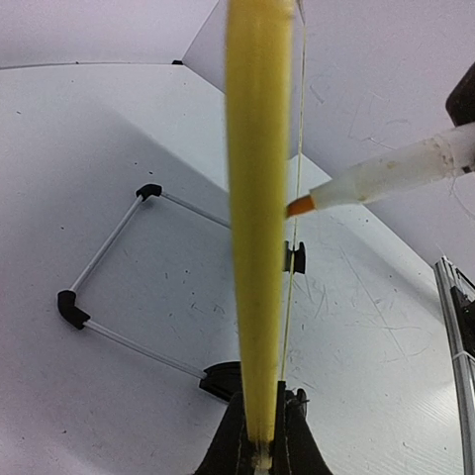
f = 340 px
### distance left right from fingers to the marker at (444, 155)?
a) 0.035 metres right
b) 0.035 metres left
a

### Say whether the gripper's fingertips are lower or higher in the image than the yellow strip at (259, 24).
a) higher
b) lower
b

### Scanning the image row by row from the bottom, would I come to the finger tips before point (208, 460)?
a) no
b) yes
a

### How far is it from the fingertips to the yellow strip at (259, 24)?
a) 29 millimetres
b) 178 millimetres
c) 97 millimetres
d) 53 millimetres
c

